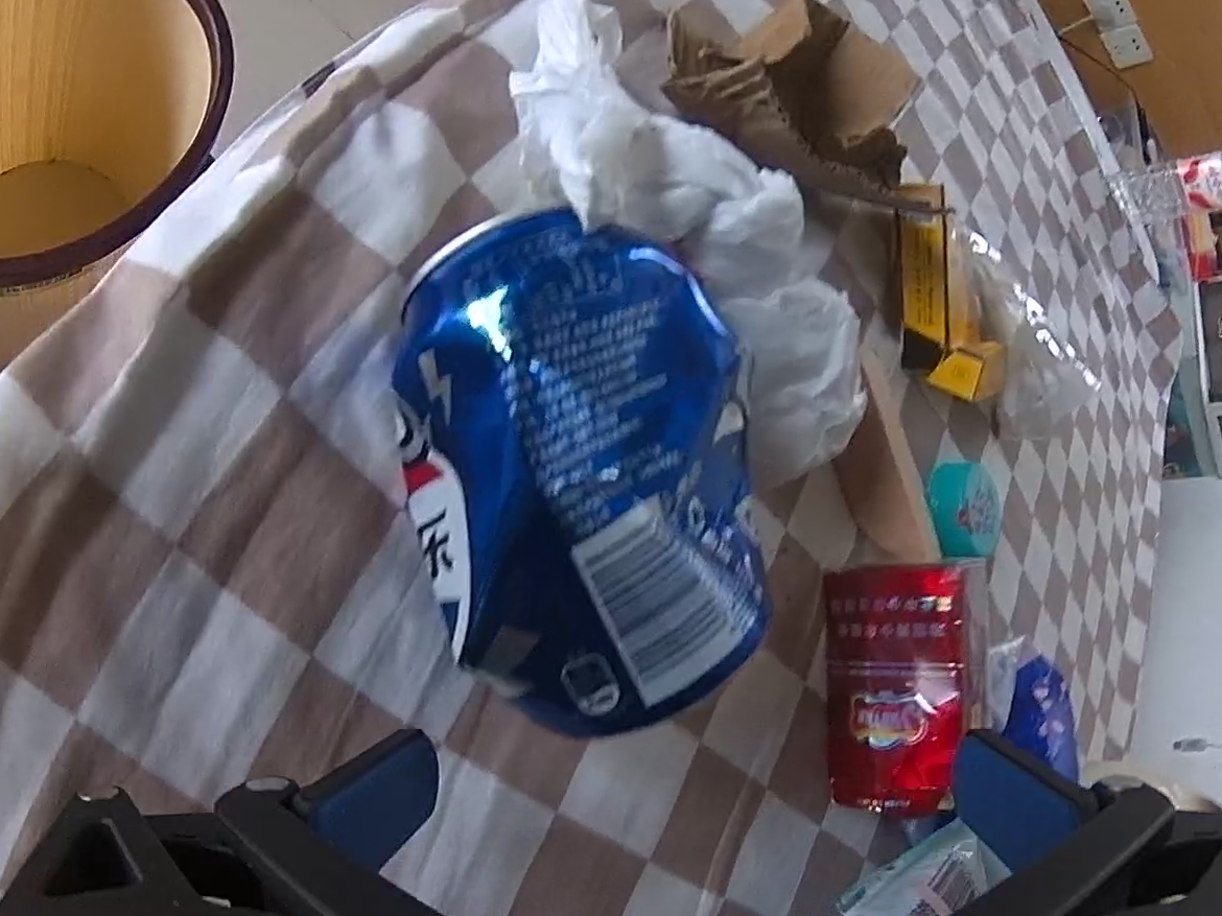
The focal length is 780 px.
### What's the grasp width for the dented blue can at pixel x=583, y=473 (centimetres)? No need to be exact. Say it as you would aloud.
eight centimetres

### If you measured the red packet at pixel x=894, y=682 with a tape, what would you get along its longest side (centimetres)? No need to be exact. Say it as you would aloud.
nine centimetres

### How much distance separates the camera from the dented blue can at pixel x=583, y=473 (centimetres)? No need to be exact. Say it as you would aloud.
fourteen centimetres

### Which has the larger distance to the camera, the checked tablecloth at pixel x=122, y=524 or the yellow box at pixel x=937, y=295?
the yellow box

